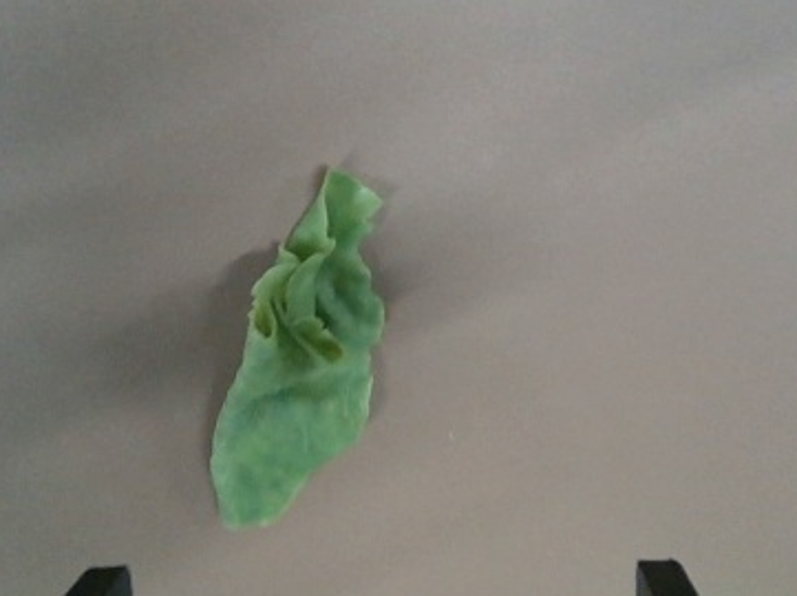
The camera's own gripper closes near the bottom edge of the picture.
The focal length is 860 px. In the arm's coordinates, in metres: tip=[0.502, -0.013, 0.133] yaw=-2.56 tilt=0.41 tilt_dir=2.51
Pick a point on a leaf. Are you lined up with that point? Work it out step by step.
Leaf: pixel (294, 413)
Going straight down, the gripper lands at: (344, 253)
Offset right in the picture ≈ -0.022 m
Offset up in the picture ≈ -0.057 m
Picture right, in the arm's axes = (cos(yaw), sin(yaw)) = (cos(-2.56), sin(-2.56)) = (-0.836, -0.549)
Picture up, in the arm's axes = (-sin(yaw), cos(yaw)) = (0.549, -0.836)
Move = offset right · picture right + offset up · picture up = -0.022 · (-0.836, -0.549) + (-0.057) · (0.549, -0.836) = (-0.013, 0.060) m
New position = tip + move = (0.502, -0.013) + (-0.013, 0.060) = (0.489, 0.047) m
Distance to move = √((-0.013)² + 0.060²) = 0.061 m
Lined up (within 0.02 m)? 0.061 ≥ 0.02, so no
